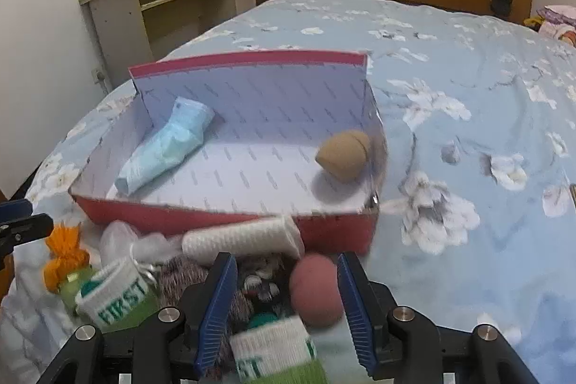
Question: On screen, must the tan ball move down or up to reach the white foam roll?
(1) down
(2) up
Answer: (1) down

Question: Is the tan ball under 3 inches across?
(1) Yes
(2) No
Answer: (1) Yes

